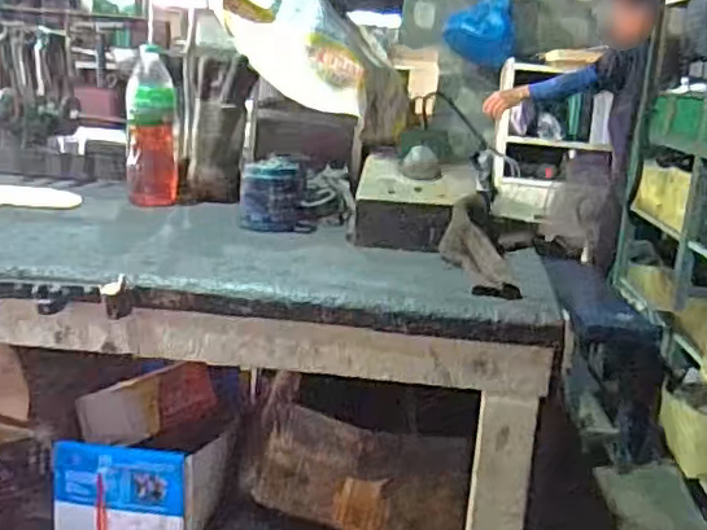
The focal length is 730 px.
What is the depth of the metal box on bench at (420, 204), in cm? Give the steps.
Opposite edges: (355, 191), (475, 191)
Actual size ≈ 18.4 cm
Size in pixels = 475 - 355 = 120 px
Depth = focal length × actual size / size in pixels = 730 × 18.4 / 120 = 111.9 cm
